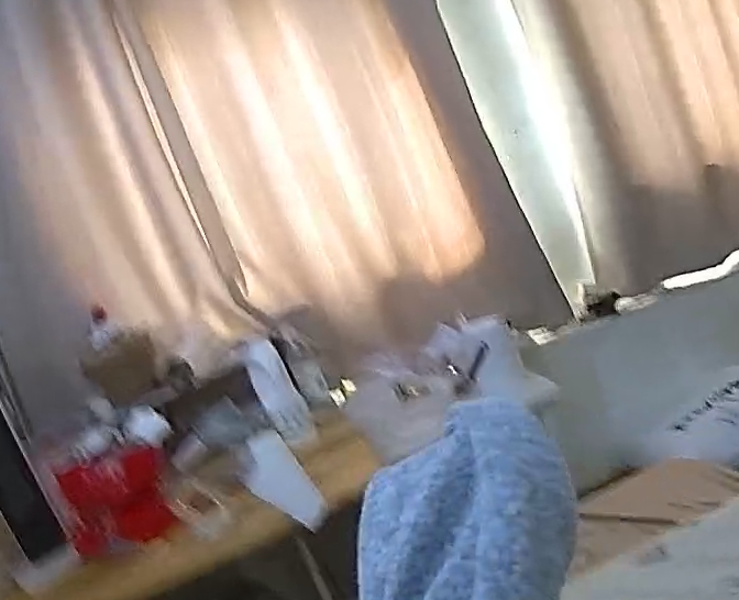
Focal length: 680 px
Give the pixel coordinates of a wooden desk. Write N/A for anything that's not in the picture.
[164, 579]
Compare the depth of point [223, 23] and point [182, 379]; which is closer to the camera?
point [182, 379]
From this vantage point, how far off is point [164, 197]? Give it in metres.
1.70 m
